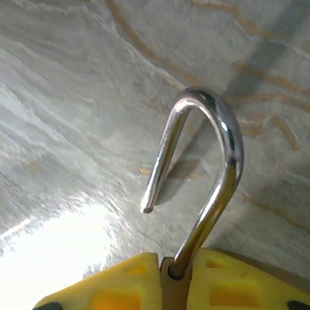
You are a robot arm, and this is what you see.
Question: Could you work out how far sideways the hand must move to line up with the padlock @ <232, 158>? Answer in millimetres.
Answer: 11 millimetres right

